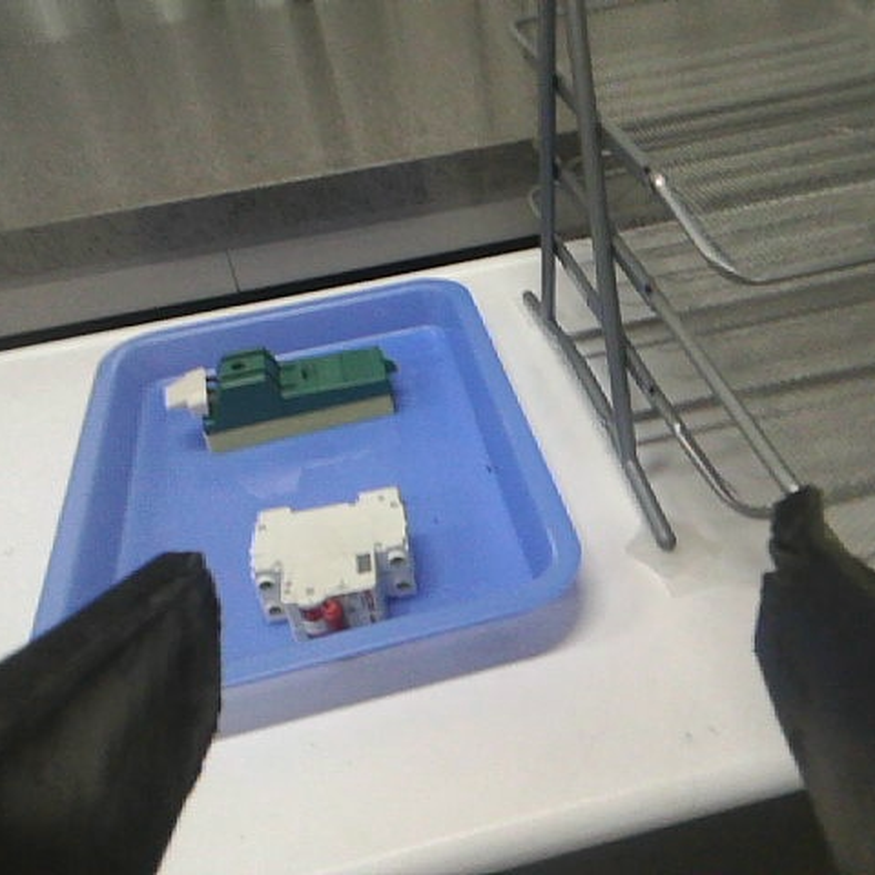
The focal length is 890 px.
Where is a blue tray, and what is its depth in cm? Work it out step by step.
Location: (494, 542)
Opposite edges: (60, 533), (535, 445)
Size in pixels = sqrt((535 - 60)^2 + (533 - 445)^2) = 483 px
Real size ≈ 26.1 cm
Depth = focal length * real size / size in pixels = 890 * 26.1 / 483 = 48.1 cm
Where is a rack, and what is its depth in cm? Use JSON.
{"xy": [802, 201], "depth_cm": 41.9}
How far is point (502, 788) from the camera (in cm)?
37.0
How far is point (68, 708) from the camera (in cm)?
7.6
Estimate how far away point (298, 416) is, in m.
0.566
